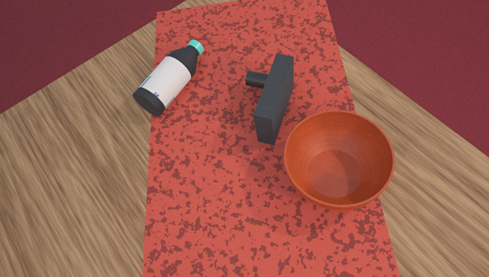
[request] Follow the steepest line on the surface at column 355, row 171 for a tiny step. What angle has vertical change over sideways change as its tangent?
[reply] 0 deg
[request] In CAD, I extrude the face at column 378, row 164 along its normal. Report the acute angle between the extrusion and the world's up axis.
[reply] 57 deg
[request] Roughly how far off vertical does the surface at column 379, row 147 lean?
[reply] 19 deg
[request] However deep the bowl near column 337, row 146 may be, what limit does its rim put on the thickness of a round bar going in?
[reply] 5.8 in
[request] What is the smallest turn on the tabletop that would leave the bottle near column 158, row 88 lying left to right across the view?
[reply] 57 deg
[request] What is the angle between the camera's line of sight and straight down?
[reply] 30 deg
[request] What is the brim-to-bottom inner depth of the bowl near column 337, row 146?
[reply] 2.4 in
